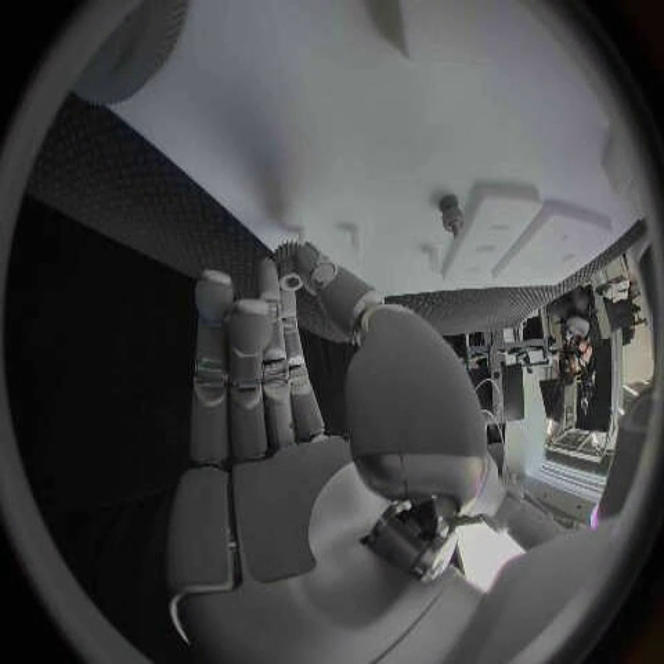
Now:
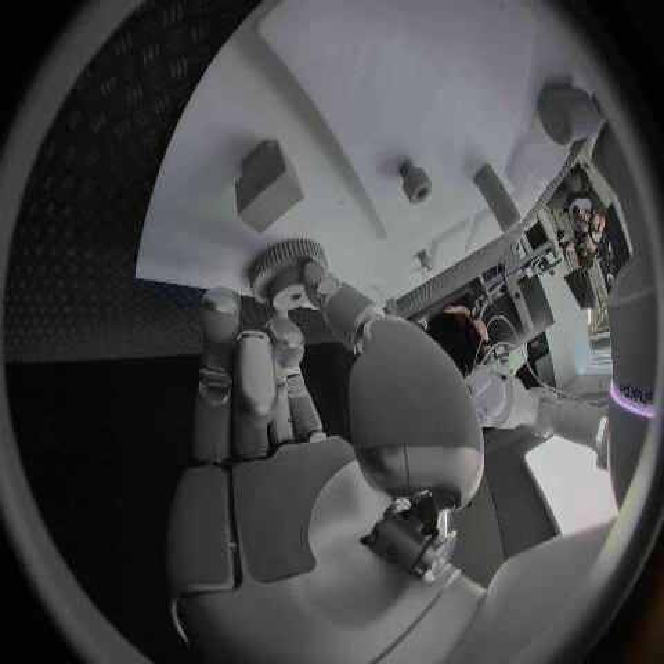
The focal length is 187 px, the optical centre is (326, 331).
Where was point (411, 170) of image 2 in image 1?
moved
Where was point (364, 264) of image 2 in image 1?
[331, 128]
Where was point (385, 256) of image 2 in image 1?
[381, 137]
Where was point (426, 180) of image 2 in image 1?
moved
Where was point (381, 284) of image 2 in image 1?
[361, 234]
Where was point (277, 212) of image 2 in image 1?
moved
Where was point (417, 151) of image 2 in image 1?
moved
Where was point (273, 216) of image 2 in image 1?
moved
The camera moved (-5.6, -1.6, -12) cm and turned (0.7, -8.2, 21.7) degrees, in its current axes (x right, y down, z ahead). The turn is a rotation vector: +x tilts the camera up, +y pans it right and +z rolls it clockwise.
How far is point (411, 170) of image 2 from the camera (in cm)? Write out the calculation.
Same point in image 1: it moved, so can't triangulate
Estimated depth: about 6.9 cm
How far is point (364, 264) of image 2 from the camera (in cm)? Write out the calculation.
Same point in image 1: (331, 128)
Lens distortion: too large to triangulate
Estimated depth: about 18.9 cm
